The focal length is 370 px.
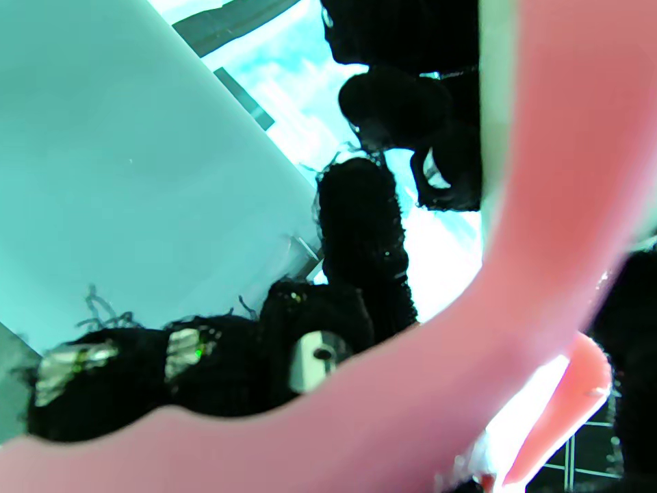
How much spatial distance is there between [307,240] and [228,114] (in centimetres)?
8.3

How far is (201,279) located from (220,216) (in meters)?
0.035

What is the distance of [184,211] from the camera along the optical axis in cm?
19.0

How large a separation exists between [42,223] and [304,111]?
64.4 cm

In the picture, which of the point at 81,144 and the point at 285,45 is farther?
the point at 285,45

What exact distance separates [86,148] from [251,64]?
604 millimetres

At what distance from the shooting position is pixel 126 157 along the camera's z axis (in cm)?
17.8

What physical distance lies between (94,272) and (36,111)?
0.074 metres

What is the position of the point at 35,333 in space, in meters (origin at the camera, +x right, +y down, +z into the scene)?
(-0.138, 0.041, 0.171)

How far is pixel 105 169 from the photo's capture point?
172mm

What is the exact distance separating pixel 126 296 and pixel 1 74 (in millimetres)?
106

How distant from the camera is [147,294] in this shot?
0.178 m

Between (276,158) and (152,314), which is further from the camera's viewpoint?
(276,158)

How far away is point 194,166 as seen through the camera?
7.65 inches

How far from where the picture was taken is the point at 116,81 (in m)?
0.177

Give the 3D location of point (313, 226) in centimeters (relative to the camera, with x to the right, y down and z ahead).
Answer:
(-0.9, -1.2, 22.7)

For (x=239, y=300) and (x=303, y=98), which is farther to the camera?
(x=303, y=98)

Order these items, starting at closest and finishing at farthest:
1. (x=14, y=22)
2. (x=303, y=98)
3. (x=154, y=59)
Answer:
(x=14, y=22) → (x=154, y=59) → (x=303, y=98)

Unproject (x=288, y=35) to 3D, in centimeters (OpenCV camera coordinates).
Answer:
(-8.1, -42.5, 75.7)

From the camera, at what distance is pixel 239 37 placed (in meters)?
0.689

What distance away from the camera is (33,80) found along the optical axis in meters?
0.158

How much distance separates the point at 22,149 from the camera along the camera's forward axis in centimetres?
15.6

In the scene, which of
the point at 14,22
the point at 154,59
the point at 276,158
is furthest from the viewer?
the point at 276,158
